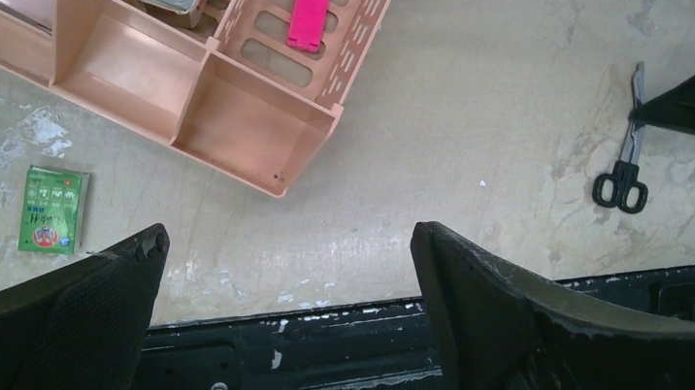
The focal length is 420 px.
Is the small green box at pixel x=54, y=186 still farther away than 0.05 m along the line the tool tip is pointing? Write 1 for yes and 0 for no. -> 1
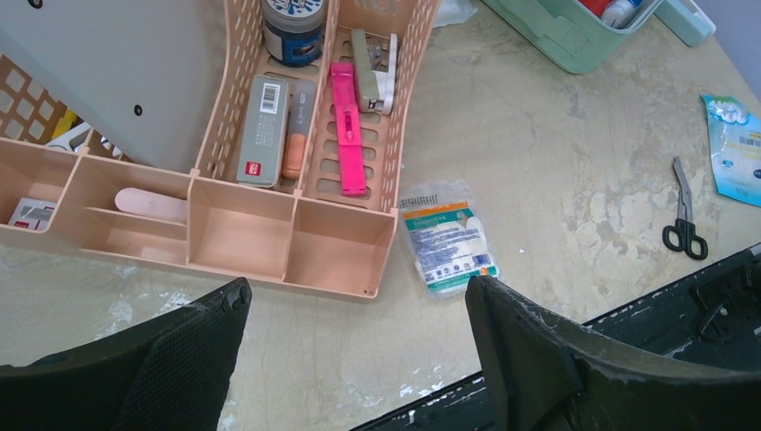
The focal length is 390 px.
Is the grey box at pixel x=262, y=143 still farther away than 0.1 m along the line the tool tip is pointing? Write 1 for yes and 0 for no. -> 1
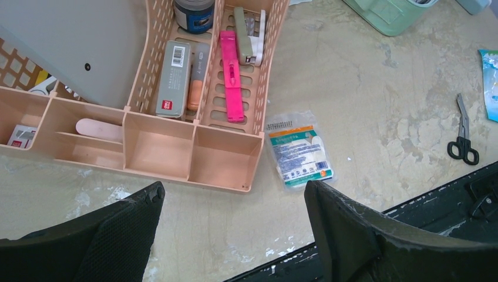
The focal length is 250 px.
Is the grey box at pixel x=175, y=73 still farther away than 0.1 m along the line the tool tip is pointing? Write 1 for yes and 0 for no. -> 1
